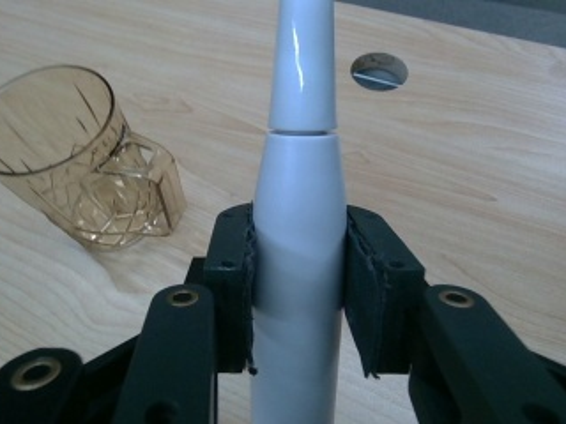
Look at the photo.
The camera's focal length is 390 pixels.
Prompt: Pixel [165, 71] is how far from the camera?
Response: approximately 354 millimetres

Prompt: Range to pixel [361, 80]?
Response: approximately 342 millimetres

Prompt: Where along the depth axis is the mug at [69, 159], counting from the camera?
Response: approximately 181 millimetres

Prompt: For the toothbrush at [299, 239] and pixel [432, 60], which is farther from the camera?
Response: pixel [432, 60]

